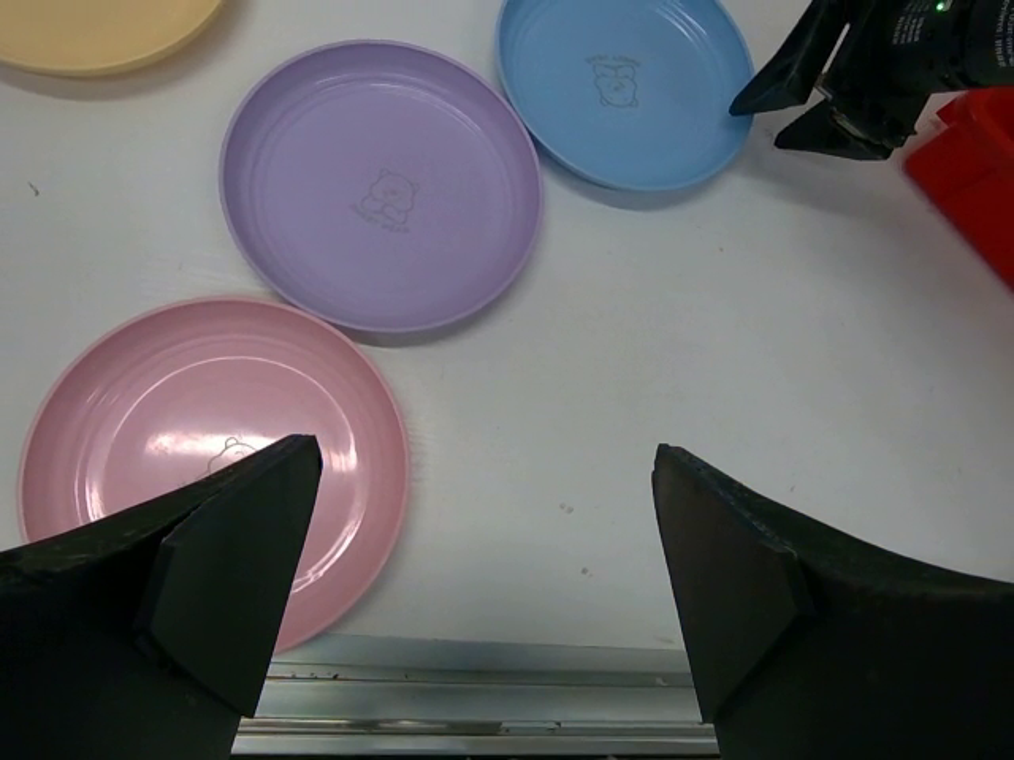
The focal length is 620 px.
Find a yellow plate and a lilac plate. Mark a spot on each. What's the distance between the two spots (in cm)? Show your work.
Yellow plate: at (68, 38), depth: about 37.8 cm
Lilac plate: at (382, 182), depth: about 40.9 cm
Difference across the image: about 20.3 cm
Depth difference = 40.9 - 37.8 = 3.1 cm
Total distance = sqrt(difference across the image^2 + depth difference^2) = sqrt(20.3^2 + 3.1^2) = 20.5 cm
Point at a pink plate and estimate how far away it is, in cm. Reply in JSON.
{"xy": [195, 383], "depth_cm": 35.6}
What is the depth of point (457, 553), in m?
0.38
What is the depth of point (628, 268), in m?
0.44
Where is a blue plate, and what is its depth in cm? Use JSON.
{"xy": [625, 86], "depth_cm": 46.4}
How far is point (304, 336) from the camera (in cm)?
36.4
